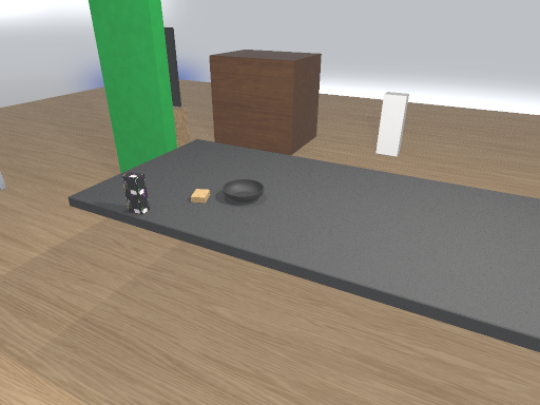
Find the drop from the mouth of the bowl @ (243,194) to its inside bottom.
2.8 cm.

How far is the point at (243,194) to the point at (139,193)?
27.7 cm.

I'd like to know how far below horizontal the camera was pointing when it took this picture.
27°.

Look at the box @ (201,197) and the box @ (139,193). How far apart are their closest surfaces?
10.8 cm.

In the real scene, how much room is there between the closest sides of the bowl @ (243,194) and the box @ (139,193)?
19.3 cm.

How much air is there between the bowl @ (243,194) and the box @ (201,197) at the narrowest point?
4.0 cm.

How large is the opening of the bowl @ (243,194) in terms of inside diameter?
10.9 cm.

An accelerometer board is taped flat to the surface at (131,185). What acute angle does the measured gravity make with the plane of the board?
0°.

